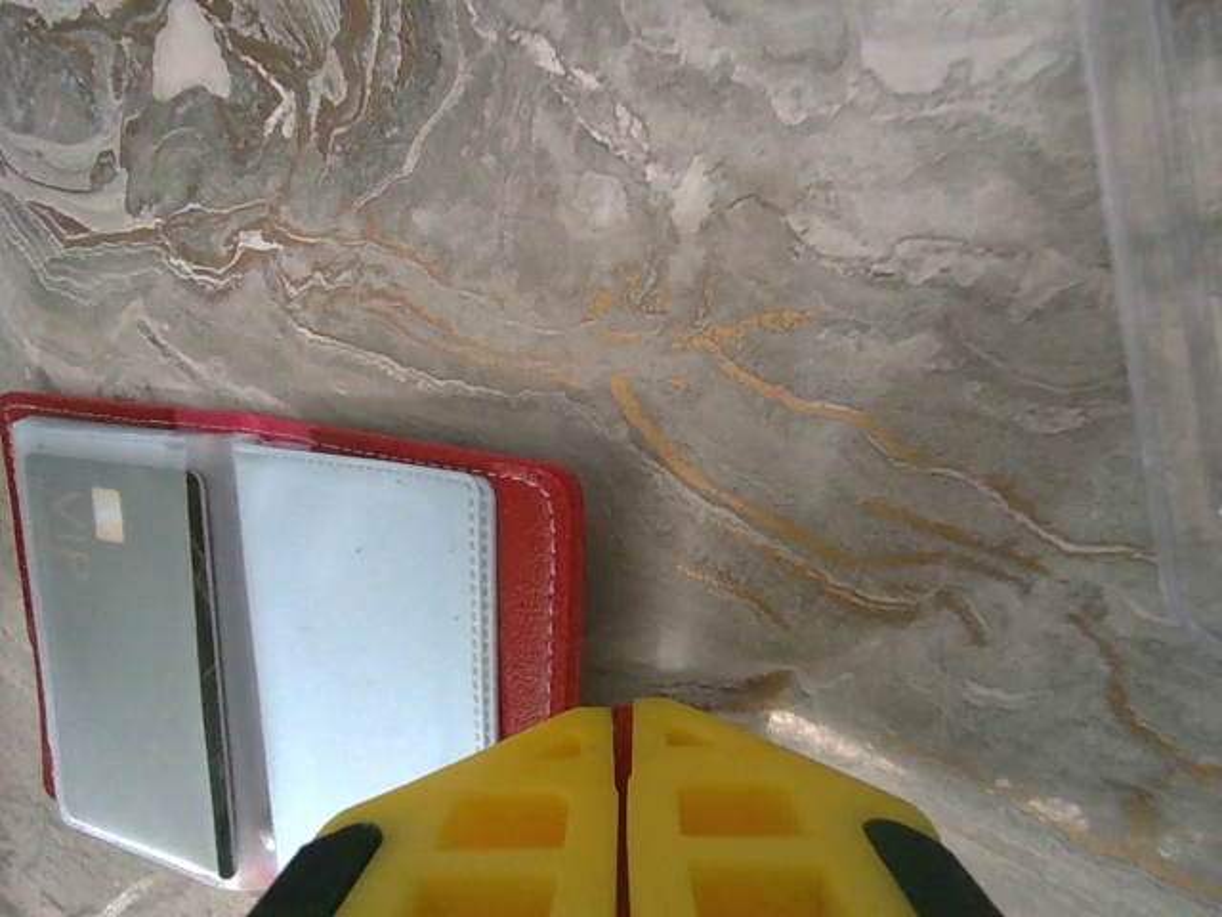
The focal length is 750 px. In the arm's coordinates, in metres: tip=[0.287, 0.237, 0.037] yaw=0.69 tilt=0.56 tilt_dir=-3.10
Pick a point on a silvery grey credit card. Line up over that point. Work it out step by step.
Silvery grey credit card: pixel (113, 650)
Going straight down, the gripper lands at: (686, 676)
Error right in the picture ≈ -0.121 m
Error up in the picture ≈ -0.009 m (as if seen from straight overhead; perspective puts the point's pixel above the landing spot)
Picture right, in the arm's axes = (cos(yaw), sin(yaw)) = (cos(0.69), sin(0.69)) = (0.771, 0.637)
Picture up, in the arm's axes = (-sin(yaw), cos(yaw)) = (-0.637, 0.771)
Move = error right × picture right + error up × picture up = -0.121 × (0.771, 0.637) + (-0.009) × (-0.637, 0.771) = (-0.088, -0.084) m
New position = tip + move = (0.287, 0.237) + (-0.088, -0.084) = (0.199, 0.153) m
Length of the move = √((-0.088)² + (-0.084)²) = 0.122 m
Already lined up (within 0.02 m)? 0.122 ≥ 0.02, so no
